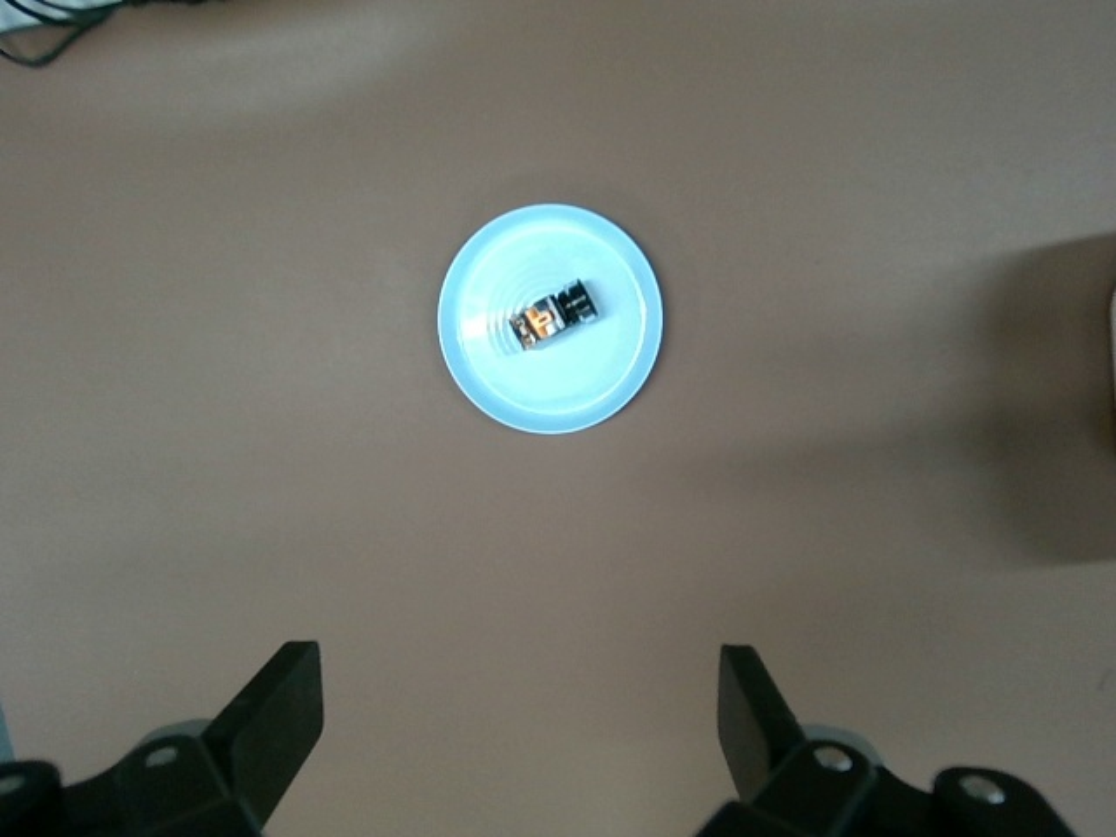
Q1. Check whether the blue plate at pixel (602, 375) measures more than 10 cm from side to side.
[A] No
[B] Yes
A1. B

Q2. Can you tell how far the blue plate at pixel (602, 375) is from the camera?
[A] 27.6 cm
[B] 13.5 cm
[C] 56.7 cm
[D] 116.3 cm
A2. C

